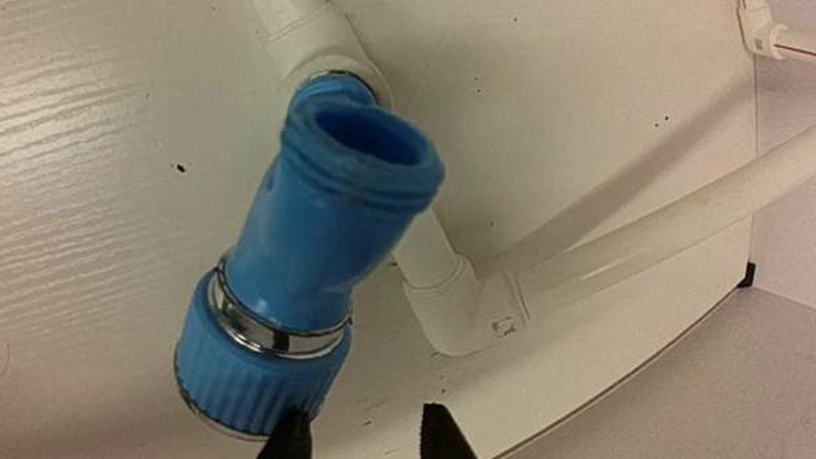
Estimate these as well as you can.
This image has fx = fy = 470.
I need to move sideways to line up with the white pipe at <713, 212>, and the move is 18.0 centimetres right.
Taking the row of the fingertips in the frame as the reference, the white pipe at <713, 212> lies above it.
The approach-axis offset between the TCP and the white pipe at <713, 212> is 11.3 centimetres.
